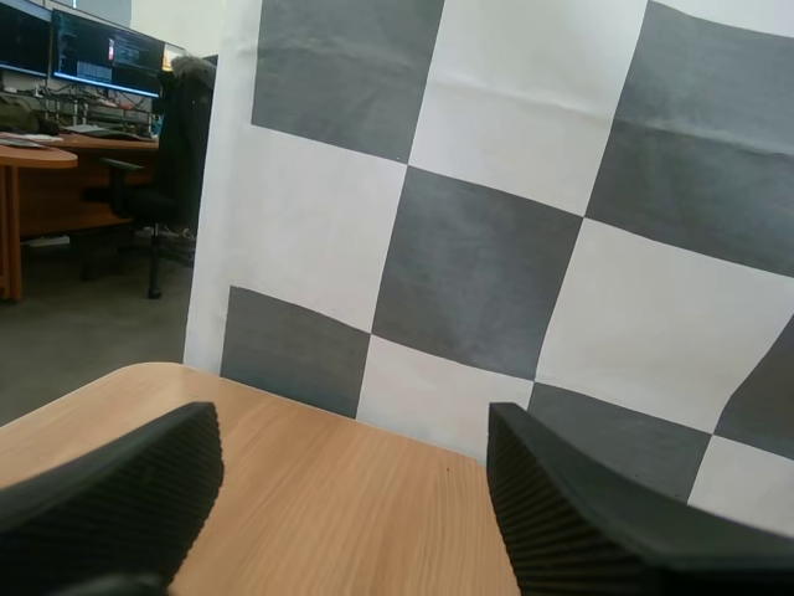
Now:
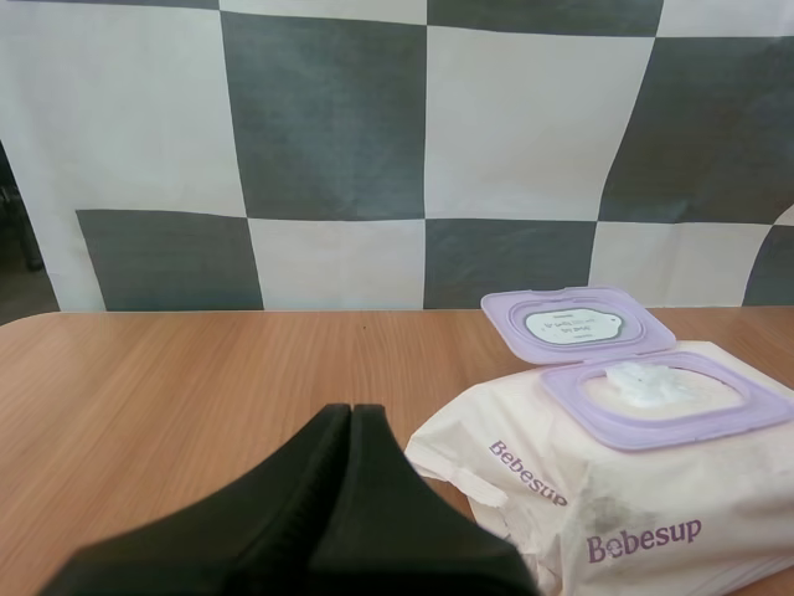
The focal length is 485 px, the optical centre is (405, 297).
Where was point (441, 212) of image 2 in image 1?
[551, 379]
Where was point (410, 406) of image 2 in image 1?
[479, 578]
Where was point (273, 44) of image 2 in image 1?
[443, 199]
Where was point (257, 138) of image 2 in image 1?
[403, 270]
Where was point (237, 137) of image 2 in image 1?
[386, 264]
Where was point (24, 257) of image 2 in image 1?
[149, 285]
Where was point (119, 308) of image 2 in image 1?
[231, 377]
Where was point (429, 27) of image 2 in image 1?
[586, 219]
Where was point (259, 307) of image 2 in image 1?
[352, 415]
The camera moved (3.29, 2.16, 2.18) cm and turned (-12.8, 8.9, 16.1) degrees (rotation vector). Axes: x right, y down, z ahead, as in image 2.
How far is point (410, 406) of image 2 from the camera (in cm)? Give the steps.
Same point in image 1: (479, 578)
Lens distortion: small
With the camera's turn undone = (479, 578) rotated by (12.8, -8.9, -16.1) degrees = (453, 428)
Disparity in x = 453 - 410 = 43 px
Pixels from centre = 453 - 405 = 48 px
Depth = (focal length * move right - pixels from centre * move ahead) / disparity = (485 * 3.29 - 48 * 2.18) / 43 = (1595.65 - 104.64) / 43 = 1491.01 / 43 = 34.7 cm
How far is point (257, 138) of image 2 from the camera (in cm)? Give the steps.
Same point in image 1: (403, 270)
Lens distortion: small
With the camera's turn undone = (403, 270) rotated by (12.8, -8.9, -16.1) degrees = (303, 171)
Disparity in x = 303 - 257 = 46 px
Pixels from centre = 303 - 405 = -102 px
Depth = (focal length * move right - pixels from centre * move ahead) / disparity = (485 * 3.29 - (-102) * 2.18) / 46 = (1595.65 - (-222.36)) / 46 = 1818.01 / 46 = 39.5 cm
